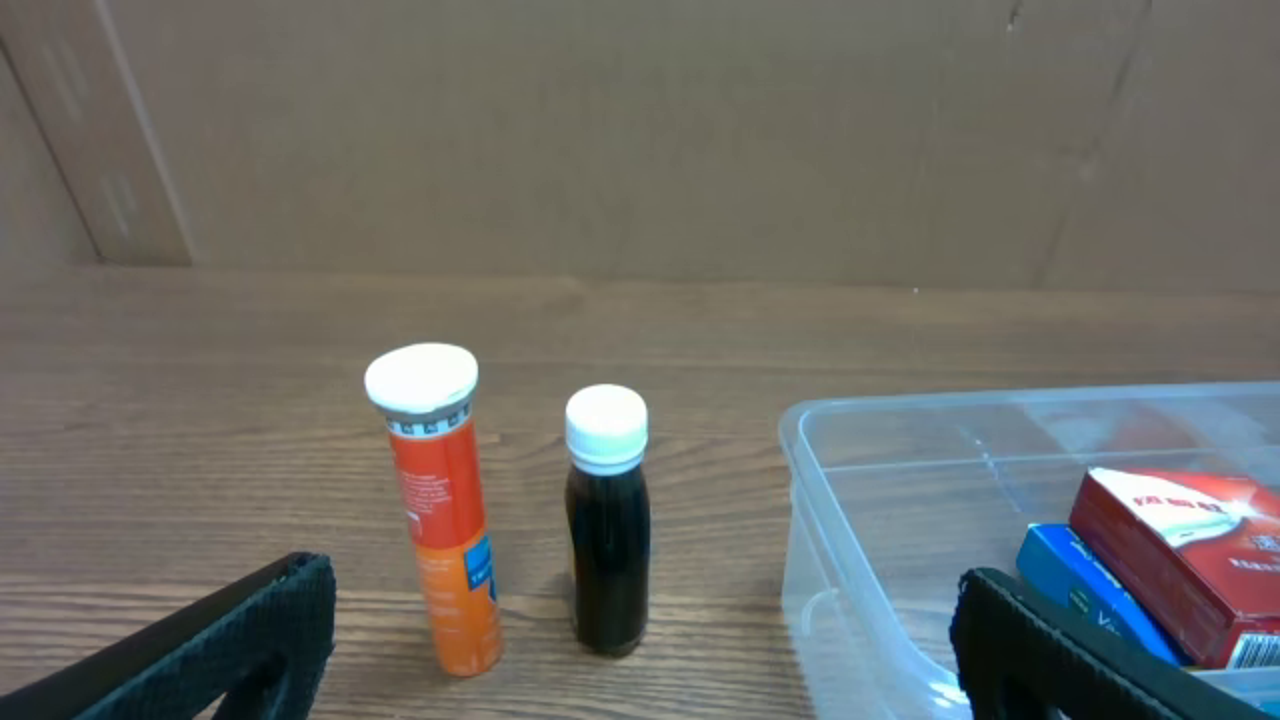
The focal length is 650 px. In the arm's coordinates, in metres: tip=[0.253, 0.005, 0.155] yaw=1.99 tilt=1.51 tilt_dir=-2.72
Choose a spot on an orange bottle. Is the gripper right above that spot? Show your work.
Orange bottle: at (421, 381)
Going straight down, the gripper lands: below the picture
Error right in the picture ≈ -0.068 m
Error up in the picture ≈ 0.104 m
Picture right, in the arm's axes = (cos(yaw), sin(yaw)) = (cos(1.99), sin(1.99)) = (-0.407, 0.913)
Picture up, in the arm's axes = (-sin(yaw), cos(yaw)) = (-0.913, -0.407)
Move = error right × picture right + error up × picture up = -0.068 × (-0.407, 0.913) + 0.104 × (-0.913, -0.407) = (-0.067, -0.104) m
New position = tip + move = (0.253, 0.005) + (-0.067, -0.104) = (0.186, -0.099) m
Length of the move = √((-0.067)² + (-0.104)²) = 0.124 m
Lined up (within 0.02 m)? 0.124 ≥ 0.02, so no
